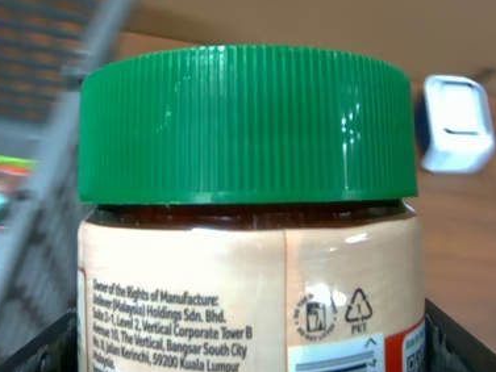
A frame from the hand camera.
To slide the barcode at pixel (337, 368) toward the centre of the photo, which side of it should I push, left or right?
right
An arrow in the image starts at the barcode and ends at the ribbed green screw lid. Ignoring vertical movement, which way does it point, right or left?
left
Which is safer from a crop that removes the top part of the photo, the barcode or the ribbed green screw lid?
the barcode
